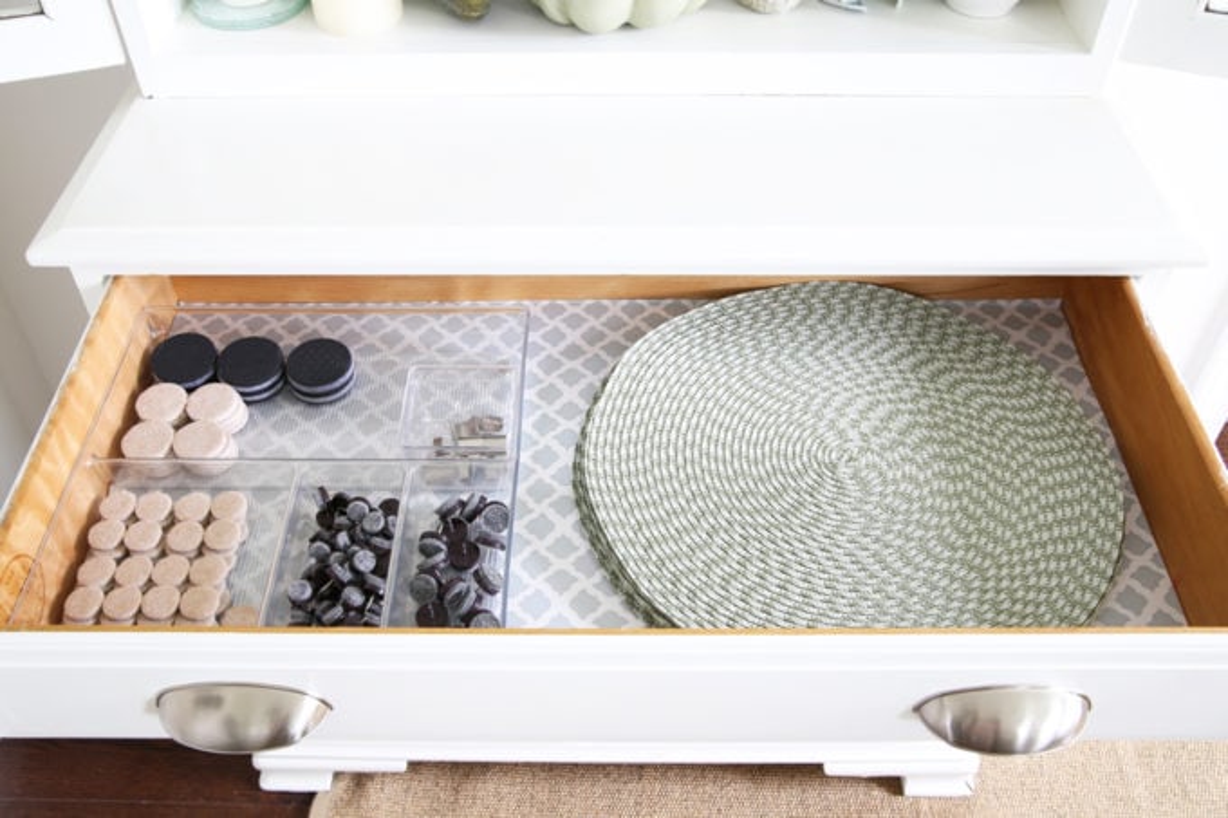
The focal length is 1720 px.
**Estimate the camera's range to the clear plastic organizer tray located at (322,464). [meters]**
1.203 m, roughly.

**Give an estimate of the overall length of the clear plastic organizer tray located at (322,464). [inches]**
I'd put the clear plastic organizer tray located at (322,464) at 13.5 in.

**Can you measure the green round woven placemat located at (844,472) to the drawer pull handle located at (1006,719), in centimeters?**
roughly 22.6 cm

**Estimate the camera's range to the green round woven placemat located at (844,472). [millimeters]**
1208 mm from the camera.

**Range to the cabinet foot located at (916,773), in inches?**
That's 46.4 in.

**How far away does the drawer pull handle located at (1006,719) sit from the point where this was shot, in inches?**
Close to 41.5 in.

